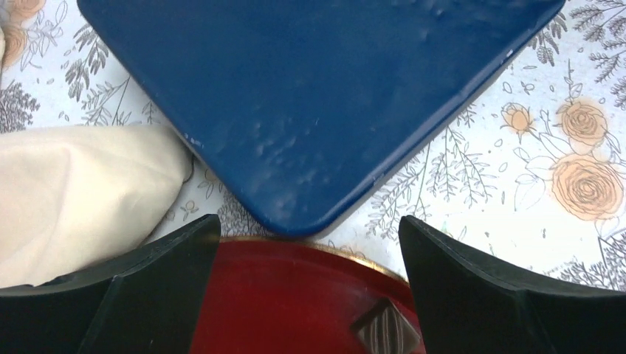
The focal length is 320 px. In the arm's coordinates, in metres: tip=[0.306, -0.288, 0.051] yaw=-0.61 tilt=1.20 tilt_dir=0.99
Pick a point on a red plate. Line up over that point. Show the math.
Red plate: at (290, 293)
Where the gripper would land: (310, 220)
Offset right in the image ≈ -0.014 m
Offset up in the image ≈ -0.033 m
Image right, in the arm's axes = (cos(yaw), sin(yaw)) = (cos(-0.61), sin(-0.61)) = (0.820, -0.573)
Image up, in the arm's axes = (-sin(yaw), cos(yaw)) = (0.573, 0.820)
Move = offset right · image right + offset up · image up = -0.014 · (0.820, -0.573) + (-0.033) · (0.573, 0.820) = (-0.030, -0.019) m
Target = tip + move = (0.306, -0.288) + (-0.030, -0.019) = (0.276, -0.307) m
Length of the move = √((-0.030)² + (-0.019)²) = 0.036 m
Lined up before moving (within 0.02 m)? 0.036 ≥ 0.02, so no
